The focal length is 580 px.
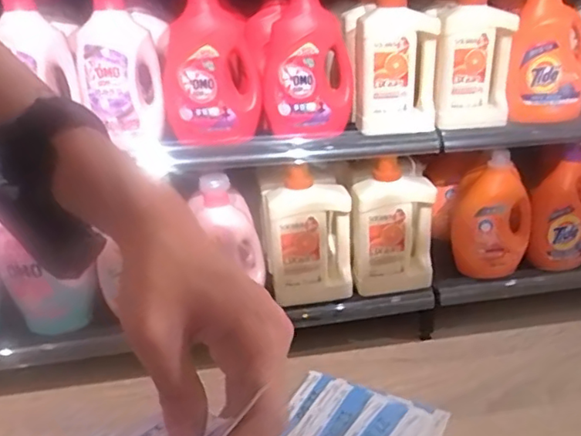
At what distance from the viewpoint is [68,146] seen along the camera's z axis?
0.31 metres

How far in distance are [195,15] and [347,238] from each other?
1.914 ft

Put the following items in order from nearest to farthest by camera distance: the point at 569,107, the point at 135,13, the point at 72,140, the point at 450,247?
the point at 72,140 < the point at 135,13 < the point at 569,107 < the point at 450,247

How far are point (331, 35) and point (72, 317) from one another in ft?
2.67

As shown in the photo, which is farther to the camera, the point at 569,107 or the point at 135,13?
the point at 569,107

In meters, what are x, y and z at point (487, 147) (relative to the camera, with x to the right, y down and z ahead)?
(0.456, -0.164, 1.317)

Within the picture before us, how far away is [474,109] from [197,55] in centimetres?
62.8

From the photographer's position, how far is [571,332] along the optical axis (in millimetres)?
517

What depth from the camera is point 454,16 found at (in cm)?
125.8

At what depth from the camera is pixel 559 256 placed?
1.44 m

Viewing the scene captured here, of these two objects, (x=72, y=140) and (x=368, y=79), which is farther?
(x=368, y=79)

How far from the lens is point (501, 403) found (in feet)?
1.45

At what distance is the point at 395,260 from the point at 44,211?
3.688 ft

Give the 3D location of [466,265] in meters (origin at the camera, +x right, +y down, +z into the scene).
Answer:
(0.458, 0.124, 1.464)

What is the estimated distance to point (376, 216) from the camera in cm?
131.9

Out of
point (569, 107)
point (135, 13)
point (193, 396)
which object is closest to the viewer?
point (193, 396)

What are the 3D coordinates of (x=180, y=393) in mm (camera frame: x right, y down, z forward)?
(-49, 79, 261)

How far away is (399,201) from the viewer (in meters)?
1.30

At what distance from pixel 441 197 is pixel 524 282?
334 millimetres

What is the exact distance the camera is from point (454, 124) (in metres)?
1.32

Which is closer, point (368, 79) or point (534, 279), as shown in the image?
point (368, 79)

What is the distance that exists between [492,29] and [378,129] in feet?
1.04

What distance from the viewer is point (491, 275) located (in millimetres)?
1440
